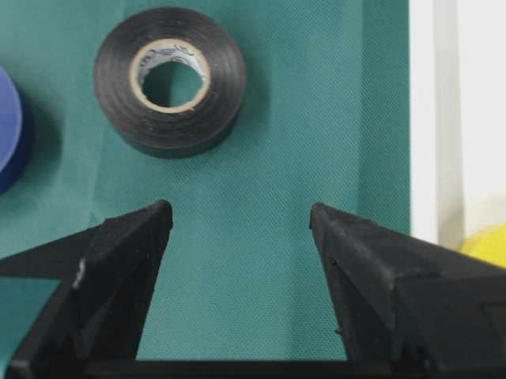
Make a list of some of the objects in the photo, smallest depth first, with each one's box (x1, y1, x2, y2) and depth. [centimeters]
yellow round object: [460, 224, 506, 268]; 22.4 cm
black electrical tape roll: [94, 8, 246, 158]; 23.9 cm

